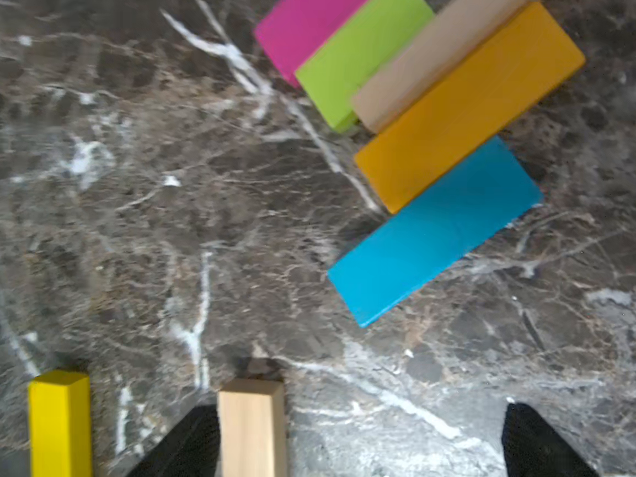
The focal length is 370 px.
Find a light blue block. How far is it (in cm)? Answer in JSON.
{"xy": [484, 192], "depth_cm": 14.9}
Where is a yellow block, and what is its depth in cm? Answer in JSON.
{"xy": [528, 56], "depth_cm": 14.3}
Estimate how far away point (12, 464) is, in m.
0.24
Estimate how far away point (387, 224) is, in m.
0.16
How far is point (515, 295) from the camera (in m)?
0.16
